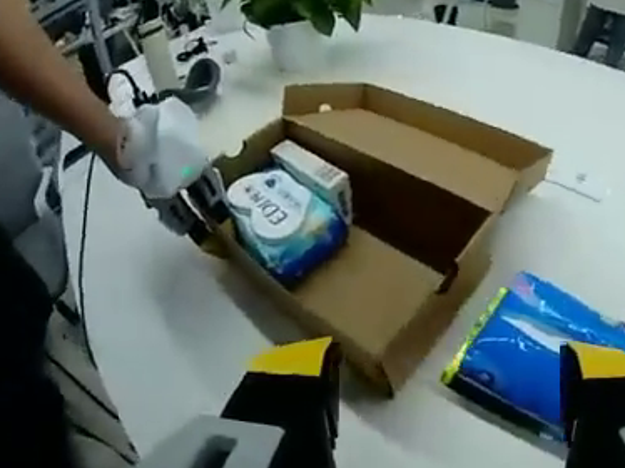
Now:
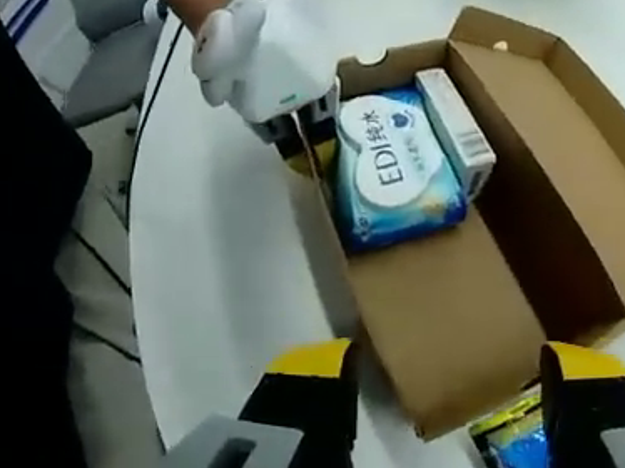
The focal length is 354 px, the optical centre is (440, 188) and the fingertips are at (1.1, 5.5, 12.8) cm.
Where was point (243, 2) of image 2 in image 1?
[141, 110]
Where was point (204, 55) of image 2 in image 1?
[126, 149]
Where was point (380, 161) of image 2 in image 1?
[266, 212]
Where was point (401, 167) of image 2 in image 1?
[283, 209]
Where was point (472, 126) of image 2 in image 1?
[322, 164]
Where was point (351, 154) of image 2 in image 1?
[245, 219]
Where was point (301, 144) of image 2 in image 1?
[206, 228]
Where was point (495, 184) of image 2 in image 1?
[361, 200]
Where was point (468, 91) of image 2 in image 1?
[310, 143]
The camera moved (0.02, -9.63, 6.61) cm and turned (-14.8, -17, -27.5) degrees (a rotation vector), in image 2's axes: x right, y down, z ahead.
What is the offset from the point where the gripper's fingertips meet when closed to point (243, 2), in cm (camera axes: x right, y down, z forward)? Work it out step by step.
In image 1: (141, 110)
Lens distortion: too large to triangulate
Depth by eye ~ 13.8 cm
Right of the camera ~ -9.8 cm
Down from the camera ~ -9.3 cm
Offset = (right, down, depth) - fingertips = (-9.8, -9.3, 13.8) - (1.1, 5.5, 12.8) = (-10.9, -14.8, 1.0) cm
Between the fingers? no
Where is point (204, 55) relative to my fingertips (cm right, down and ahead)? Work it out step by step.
In image 1: (126, 149)
Lens distortion: too large to triangulate
Depth by eye ~ 13.7 cm
Right of the camera ~ -11.7 cm
Down from the camera ~ -6.5 cm
Offset = (right, down, depth) - fingertips = (-11.7, -6.5, 13.7) - (1.1, 5.5, 12.8) = (-12.8, -12.0, 0.9) cm
Between the fingers? no
